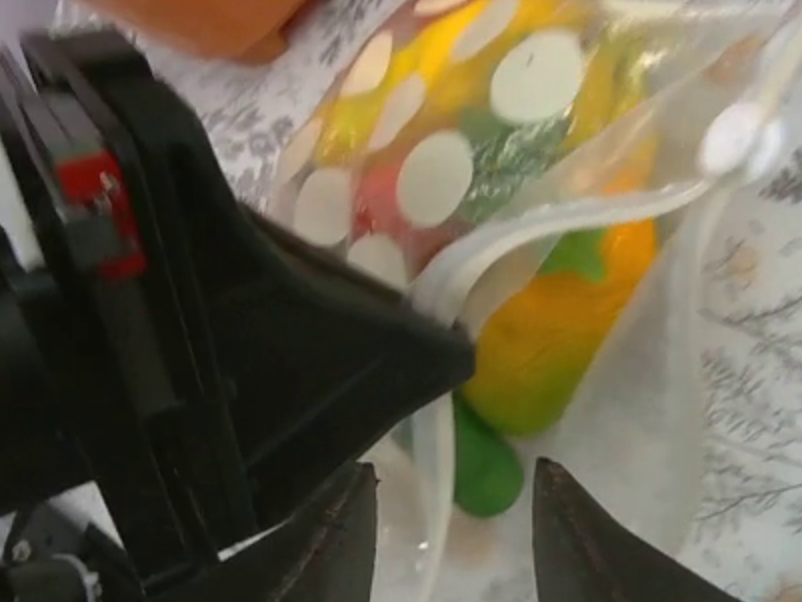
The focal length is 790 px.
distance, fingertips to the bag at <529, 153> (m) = 0.113
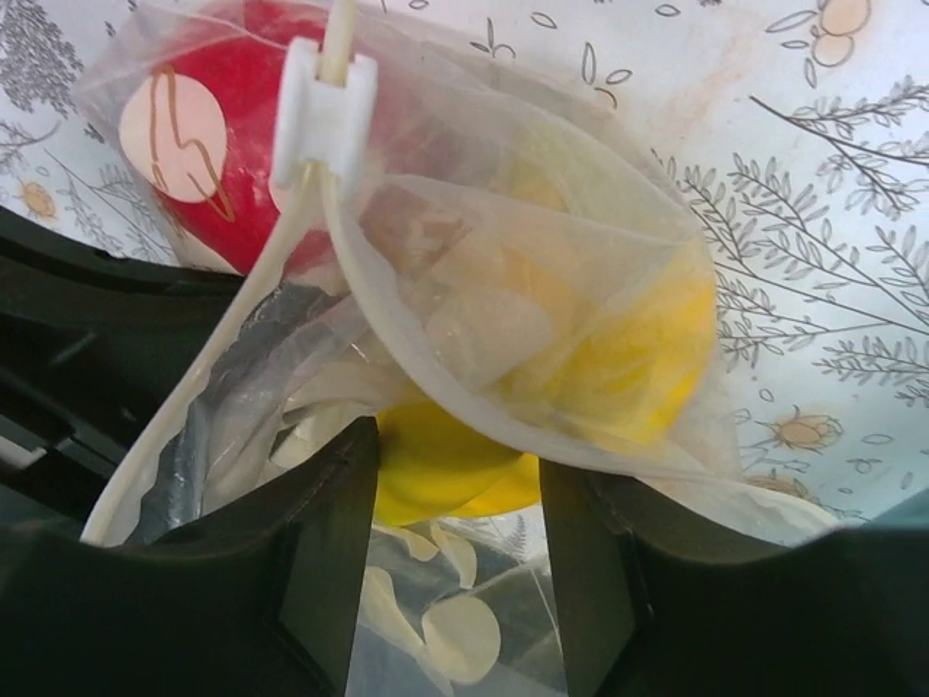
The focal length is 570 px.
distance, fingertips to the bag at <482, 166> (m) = 0.078
